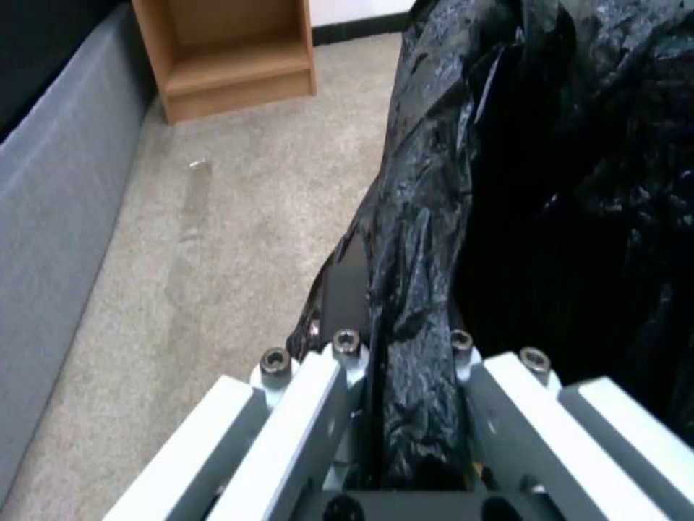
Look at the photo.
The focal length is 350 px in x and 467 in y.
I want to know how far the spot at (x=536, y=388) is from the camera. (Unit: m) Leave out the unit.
0.083

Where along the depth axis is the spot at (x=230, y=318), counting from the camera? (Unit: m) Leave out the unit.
0.508

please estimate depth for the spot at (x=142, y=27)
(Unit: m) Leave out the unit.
0.796

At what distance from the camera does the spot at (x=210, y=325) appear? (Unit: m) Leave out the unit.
0.503

